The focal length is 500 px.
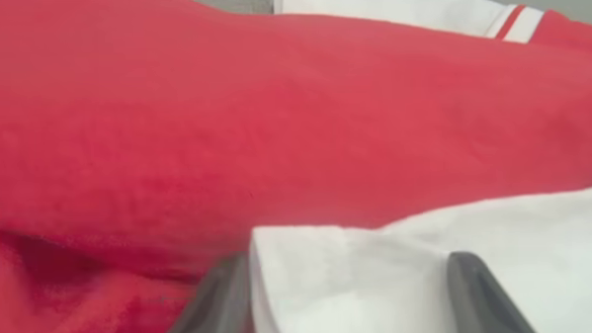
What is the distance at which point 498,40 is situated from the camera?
0.518 ft

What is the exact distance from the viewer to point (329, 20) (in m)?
0.162

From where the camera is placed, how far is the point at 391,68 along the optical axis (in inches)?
5.27

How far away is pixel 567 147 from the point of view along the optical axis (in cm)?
11.9

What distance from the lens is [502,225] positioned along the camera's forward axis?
4.13 inches

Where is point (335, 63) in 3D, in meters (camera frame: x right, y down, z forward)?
(0.011, -0.027, 0.133)

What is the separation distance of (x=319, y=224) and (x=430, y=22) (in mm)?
140

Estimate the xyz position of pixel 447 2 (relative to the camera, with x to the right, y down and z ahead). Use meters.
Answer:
(0.067, -0.072, 0.223)

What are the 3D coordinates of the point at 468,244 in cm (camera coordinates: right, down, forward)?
(3.7, 1.6, 10.2)

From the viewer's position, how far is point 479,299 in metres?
0.084

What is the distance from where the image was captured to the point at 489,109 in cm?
12.2

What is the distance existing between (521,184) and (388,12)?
128mm

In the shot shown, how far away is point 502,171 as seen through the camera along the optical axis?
0.115 metres

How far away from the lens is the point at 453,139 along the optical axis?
11.8cm
